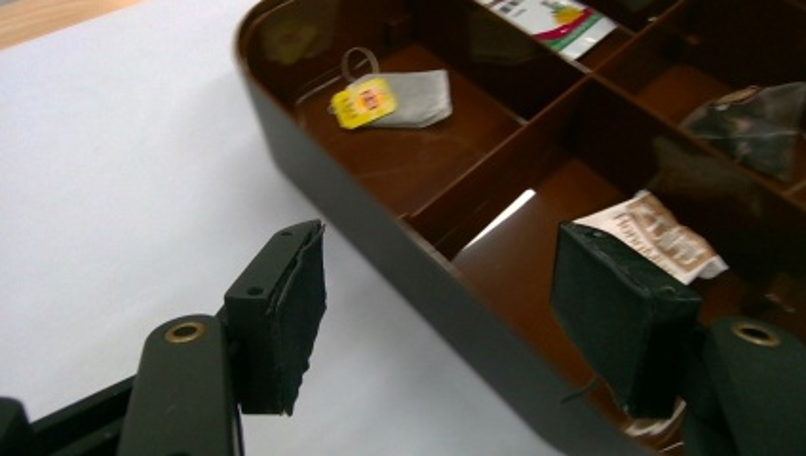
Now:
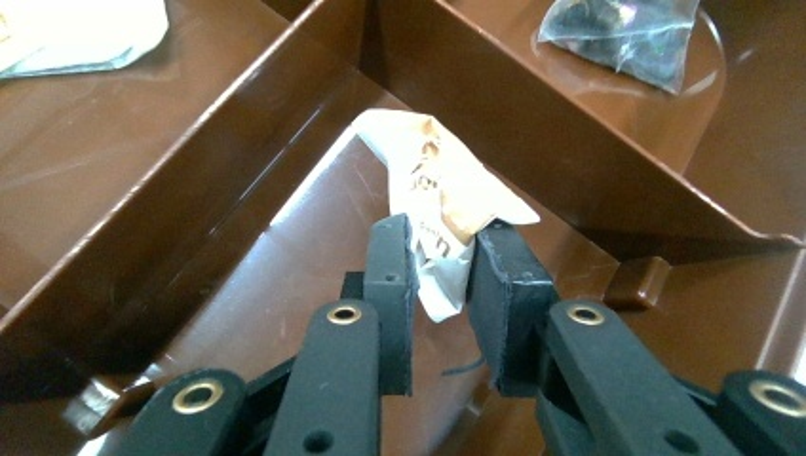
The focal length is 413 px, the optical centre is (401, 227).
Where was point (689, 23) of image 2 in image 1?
[792, 131]
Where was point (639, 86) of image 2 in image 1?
[757, 174]
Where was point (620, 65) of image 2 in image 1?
[739, 158]
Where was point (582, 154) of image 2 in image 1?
[719, 190]
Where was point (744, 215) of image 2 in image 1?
out of view
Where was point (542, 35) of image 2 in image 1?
hidden
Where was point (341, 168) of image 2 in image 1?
[543, 196]
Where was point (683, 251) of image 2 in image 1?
[804, 264]
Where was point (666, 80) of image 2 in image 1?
[778, 171]
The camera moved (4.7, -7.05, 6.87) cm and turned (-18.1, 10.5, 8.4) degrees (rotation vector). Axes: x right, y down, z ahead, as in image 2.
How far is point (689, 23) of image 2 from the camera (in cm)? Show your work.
In image 1: (792, 131)
Lens distortion: small
Corrected for the turn = (792, 131) rotated by (18.1, -10.5, -8.4) degrees = (685, -50)
Parallax in y = -50 − 23 = -73 px
Pixels from centre = -50 − 227 = -277 px
Depth = (focal length × move down − pixels from centre × move ahead) / parallax = (413 × (-7.05) − (-277) × 6.87) / (-73) = (-2911.65 − (-1902.99)) / (-73) = -1008.66 / (-73) = 13.8 cm
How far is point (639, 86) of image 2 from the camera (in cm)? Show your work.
In image 1: (757, 174)
Lens distortion: small
Corrected for the turn = (757, 174) rotated by (18.1, -10.5, -8.4) degrees = (651, 1)
Parallax in y = 1 − 86 = -85 px
Pixels from centre = 1 − 227 = -226 px
Depth = (focal length × move down − pixels from centre × move ahead) / parallax = (413 × (-7.05) − (-226) × 6.87) / (-85) = (-2911.65 − (-1552.62)) / (-85) = -1359.03 / (-85) = 16.0 cm
